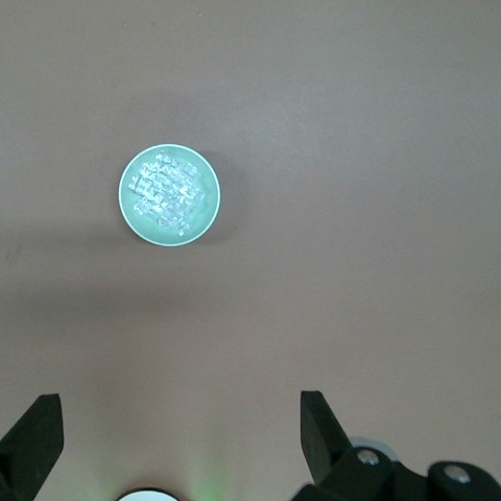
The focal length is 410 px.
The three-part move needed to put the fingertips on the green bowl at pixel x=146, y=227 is 7.1 cm to the left, 4.8 cm up and 40.9 cm forward.
